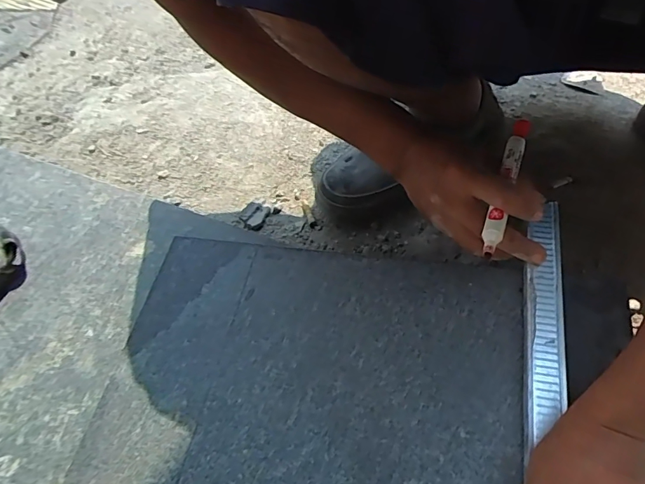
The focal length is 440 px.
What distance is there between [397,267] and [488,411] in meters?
0.133

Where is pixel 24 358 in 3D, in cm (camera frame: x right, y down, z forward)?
(-24.9, 9.9, 42.4)

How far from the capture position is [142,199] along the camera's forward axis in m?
0.487

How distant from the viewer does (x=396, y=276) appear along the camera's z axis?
36.8 centimetres

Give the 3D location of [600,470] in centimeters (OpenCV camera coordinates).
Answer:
(15.0, 12.4, 21.9)

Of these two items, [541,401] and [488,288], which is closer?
[541,401]

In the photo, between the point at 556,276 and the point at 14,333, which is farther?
the point at 14,333

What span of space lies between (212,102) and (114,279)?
0.377 metres

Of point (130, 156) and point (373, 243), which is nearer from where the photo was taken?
point (373, 243)

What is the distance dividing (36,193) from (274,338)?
0.334 meters

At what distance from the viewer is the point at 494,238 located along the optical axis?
11.83 inches

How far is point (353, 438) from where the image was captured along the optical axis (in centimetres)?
31.5

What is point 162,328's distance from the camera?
0.396m

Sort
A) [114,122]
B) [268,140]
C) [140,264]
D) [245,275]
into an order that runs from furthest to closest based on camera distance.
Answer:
[114,122]
[268,140]
[140,264]
[245,275]

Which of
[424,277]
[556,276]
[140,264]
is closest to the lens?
[556,276]

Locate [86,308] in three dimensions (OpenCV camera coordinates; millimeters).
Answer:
(-207, 59, 435)

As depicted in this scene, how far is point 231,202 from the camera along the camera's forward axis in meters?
0.589

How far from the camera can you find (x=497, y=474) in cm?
28.1

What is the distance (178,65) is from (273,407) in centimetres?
76.9

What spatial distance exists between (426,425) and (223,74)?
0.675 meters

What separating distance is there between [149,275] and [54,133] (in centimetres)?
49.4

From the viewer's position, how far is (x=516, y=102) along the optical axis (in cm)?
60.2

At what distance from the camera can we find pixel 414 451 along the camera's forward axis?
302 millimetres
